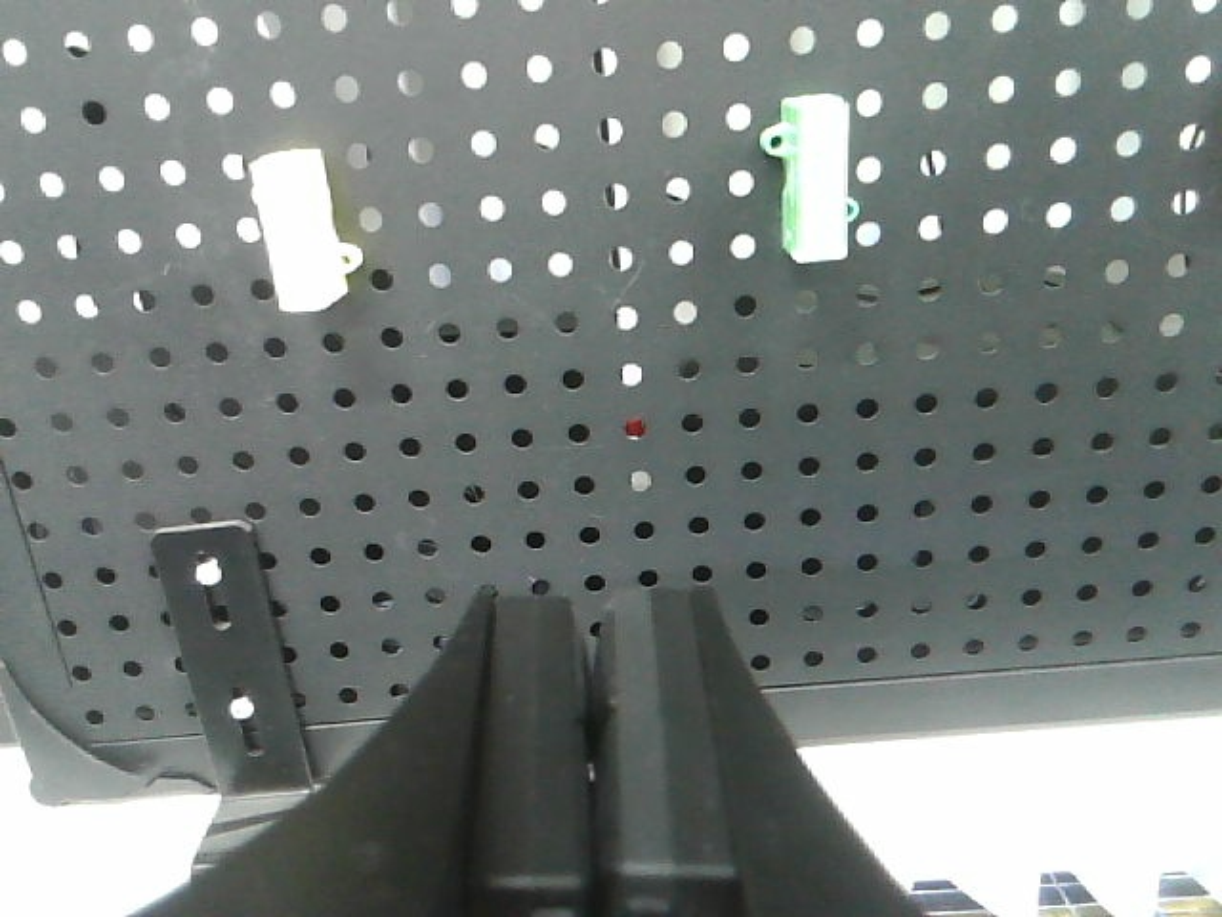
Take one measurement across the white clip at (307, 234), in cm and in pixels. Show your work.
Actual size ≈ 3.9 cm
Edge pixels: (287, 150), (326, 308)
Size in pixels = √((326 - 287)² + (308 - 150)²) = 163 px
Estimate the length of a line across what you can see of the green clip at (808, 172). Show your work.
Actual size ≈ 3.9 cm
Edge pixels: (801, 96), (817, 260)
Size in pixels = √((817 - 801)² + (260 - 96)²) = 165 px
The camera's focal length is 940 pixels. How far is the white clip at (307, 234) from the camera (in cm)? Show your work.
Distance = focal length · actual size / size in pixels = 940 · 3.9 / 163 = 22.5 cm
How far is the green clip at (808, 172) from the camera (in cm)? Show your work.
Distance = focal length · actual size / size in pixels = 940 · 3.9 / 165 = 22.2 cm
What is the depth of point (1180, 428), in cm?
26.6
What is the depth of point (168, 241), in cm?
24.7
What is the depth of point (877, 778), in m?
0.294
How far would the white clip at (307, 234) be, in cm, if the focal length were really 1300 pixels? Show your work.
Distance = focal length · actual size / size in pixels = 1300 · 3.9 / 163 = 31.1 cm
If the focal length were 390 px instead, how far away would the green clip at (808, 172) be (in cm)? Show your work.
Distance = focal length · actual size / size in pixels = 390 · 3.9 / 165 = 9.2 cm
